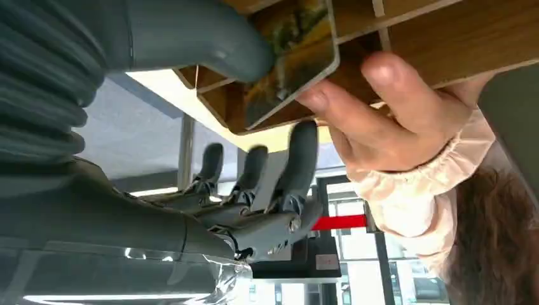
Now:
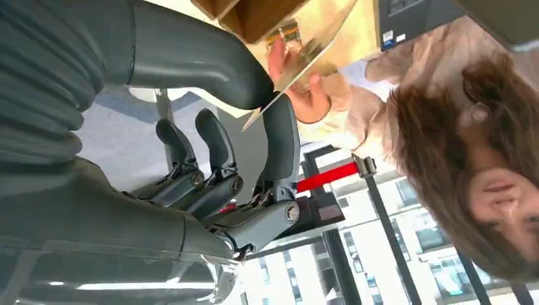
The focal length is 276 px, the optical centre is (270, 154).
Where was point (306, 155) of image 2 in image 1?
[319, 180]
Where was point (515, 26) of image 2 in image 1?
out of view
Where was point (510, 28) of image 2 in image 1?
out of view
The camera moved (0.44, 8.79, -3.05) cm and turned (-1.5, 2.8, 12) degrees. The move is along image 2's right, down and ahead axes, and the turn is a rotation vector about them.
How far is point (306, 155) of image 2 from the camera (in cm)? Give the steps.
Same point in image 1: (319, 180)
Lens distortion: small
With the camera's turn undone = (319, 180) rotated by (1.5, -2.8, -12) degrees = (309, 163)
Disparity in y = 163 - 155 = 8 px, too small to triangulate
Estimated depth ≈ 351.7 cm
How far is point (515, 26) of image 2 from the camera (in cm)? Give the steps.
Same point in image 1: out of view, so can't triangulate
Estimated depth ≈ 15.5 cm
